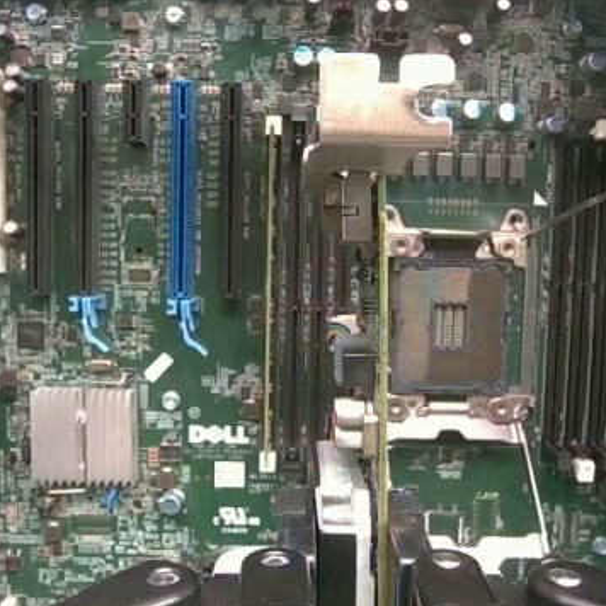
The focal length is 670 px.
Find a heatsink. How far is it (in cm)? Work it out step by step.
Position in the image: (84, 433)
Edges: (31, 436), (137, 436)
Apparent size = 137 - 31 = 106 px
True size ~ 4.5 cm
Depth = focal length * true size / apparent size = 670 * 4.5 / 106 = 28.4 cm
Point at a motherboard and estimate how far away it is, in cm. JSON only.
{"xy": [160, 293], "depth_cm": 29.2}
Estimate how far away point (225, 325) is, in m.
0.293
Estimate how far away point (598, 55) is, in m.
0.285
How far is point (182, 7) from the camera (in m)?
0.285
